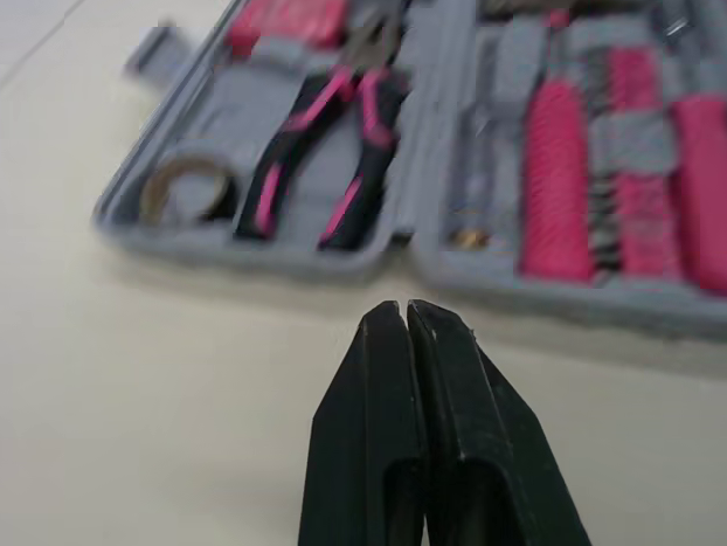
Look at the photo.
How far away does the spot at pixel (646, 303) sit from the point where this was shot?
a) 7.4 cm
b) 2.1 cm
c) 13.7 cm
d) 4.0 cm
c

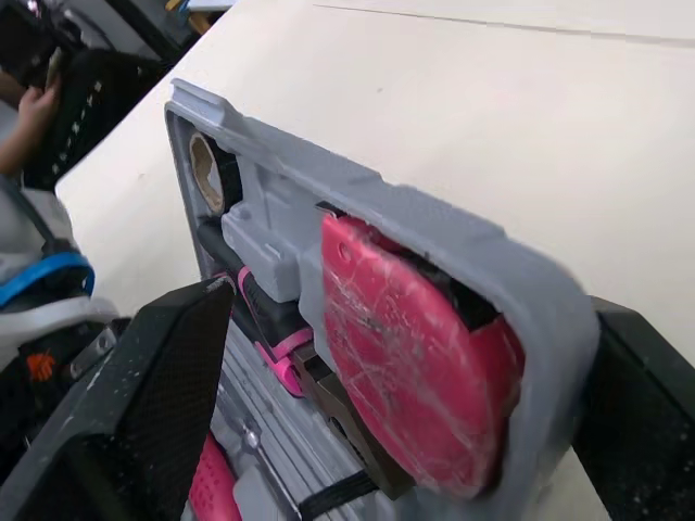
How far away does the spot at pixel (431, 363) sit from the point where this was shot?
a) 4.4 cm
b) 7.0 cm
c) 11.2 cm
b

